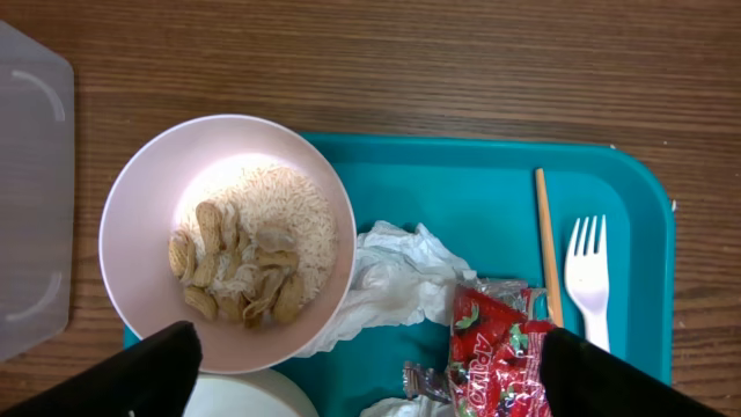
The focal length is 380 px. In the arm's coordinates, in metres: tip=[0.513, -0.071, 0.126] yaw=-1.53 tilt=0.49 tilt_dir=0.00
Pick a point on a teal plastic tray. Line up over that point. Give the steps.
Teal plastic tray: pixel (454, 184)
Spot straight below the gripper: (365, 281)
Offset right in the picture ≈ 0.051 m
Offset up in the picture ≈ 0.053 m
Picture right, in the arm's axes = (cos(yaw), sin(yaw)) = (cos(-1.53), sin(-1.53)) = (0.041, -0.999)
Picture up, in the arm's axes = (-sin(yaw), cos(yaw)) = (0.999, 0.041)
Move = offset right · picture right + offset up · picture up = 0.051 · (0.041, -0.999) + 0.053 · (0.999, 0.041) = (0.055, -0.049) m
New position = tip + move = (0.513, -0.071) + (0.055, -0.049) = (0.568, -0.120) m
Distance to move = √(0.055² + (-0.049)²) = 0.074 m
Lined up to begin with (within 0.02 m)? 0.074 ≥ 0.02, so no
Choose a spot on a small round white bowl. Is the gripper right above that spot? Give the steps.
Small round white bowl: pixel (210, 139)
Spot straight below the gripper: (365, 281)
Offset right in the picture ≈ -0.080 m
Offset up in the picture ≈ 0.071 m
Picture right, in the arm's axes = (cos(yaw), sin(yaw)) = (cos(-1.53), sin(-1.53)) = (0.041, -0.999)
Picture up, in the arm's axes = (-sin(yaw), cos(yaw)) = (0.999, 0.041)
Move = offset right · picture right + offset up · picture up = -0.080 · (0.041, -0.999) + 0.071 · (0.999, 0.041) = (0.068, 0.083) m
New position = tip + move = (0.513, -0.071) + (0.068, 0.083) = (0.581, 0.012) m
Distance to move = √(0.068² + 0.083²) = 0.107 m
Lined up (within 0.02 m)? 0.107 ≥ 0.02, so no
